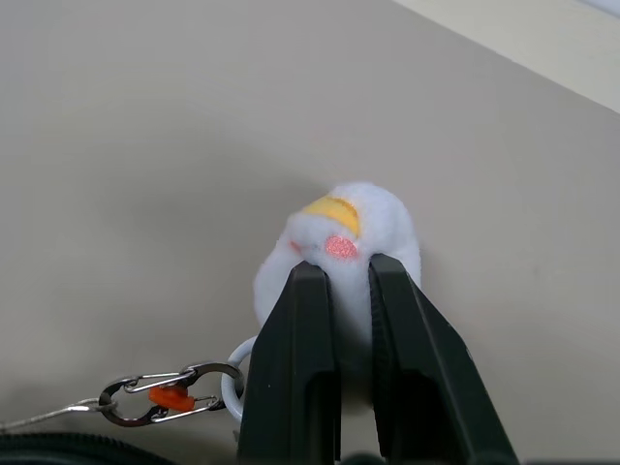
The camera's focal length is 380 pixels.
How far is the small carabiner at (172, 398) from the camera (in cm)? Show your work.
True size ≈ 1.3 cm
Edge pixels: (167, 373), (176, 418)
Apparent size = √((176 − 167)² + (418 − 373)²) = 46 px
Depth = focal length × true size ÷ apparent size = 380 × 1.3 ÷ 46 = 10.7 cm
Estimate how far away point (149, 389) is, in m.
0.107
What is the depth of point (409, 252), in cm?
9.8
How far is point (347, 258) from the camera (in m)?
0.083
